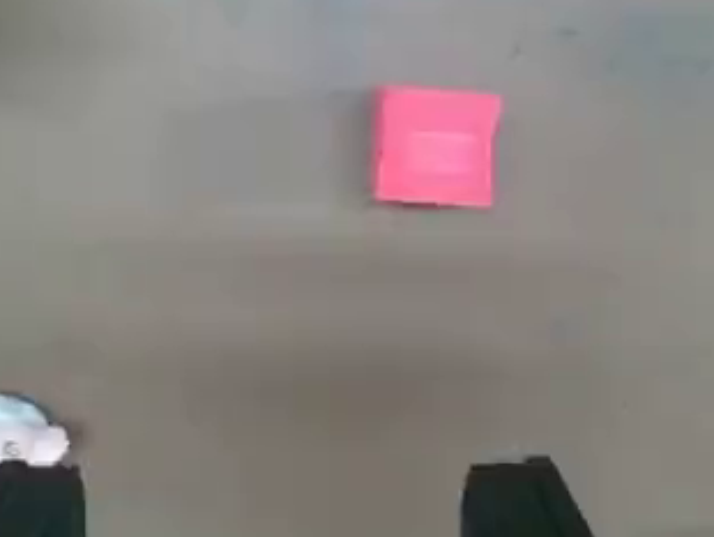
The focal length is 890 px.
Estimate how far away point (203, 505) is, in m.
0.613
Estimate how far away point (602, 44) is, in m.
0.585
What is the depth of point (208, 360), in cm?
60.2
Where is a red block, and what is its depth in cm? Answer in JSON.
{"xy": [434, 134], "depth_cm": 46.9}
